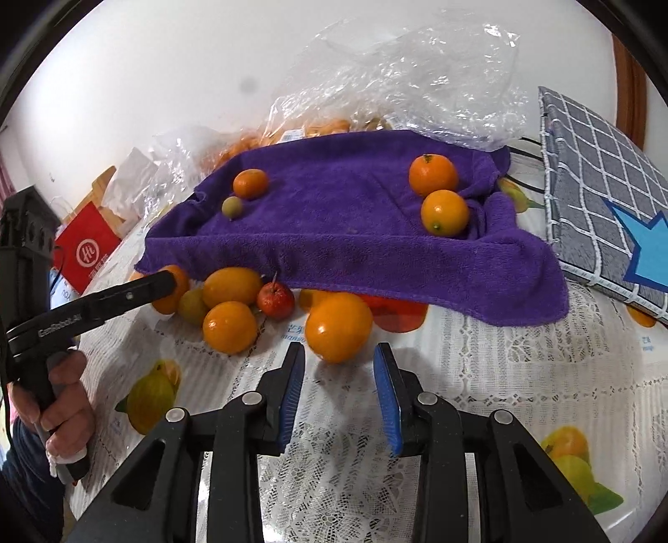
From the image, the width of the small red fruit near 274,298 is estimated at 24 mm.
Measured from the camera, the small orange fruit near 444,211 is 154 mm away.
